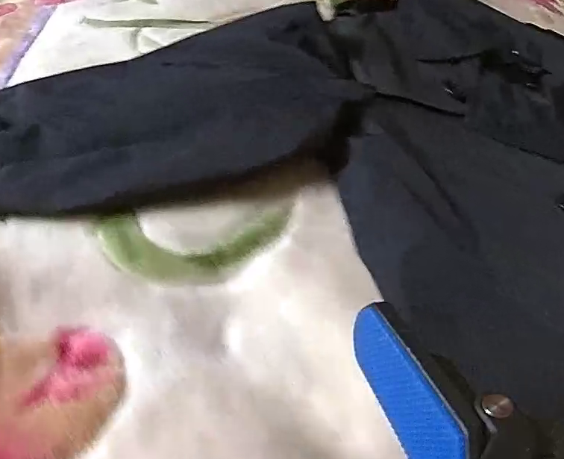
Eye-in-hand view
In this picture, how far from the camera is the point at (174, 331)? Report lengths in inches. Approx. 7.5 in
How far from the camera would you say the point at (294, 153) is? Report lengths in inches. Approx. 9.7 in
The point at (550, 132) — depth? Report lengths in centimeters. Approx. 32.2 cm
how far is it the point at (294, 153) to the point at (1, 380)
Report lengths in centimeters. Approx. 18.2 cm
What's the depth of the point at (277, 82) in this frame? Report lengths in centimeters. Approx. 27.5 cm
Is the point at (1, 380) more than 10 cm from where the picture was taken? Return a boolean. True
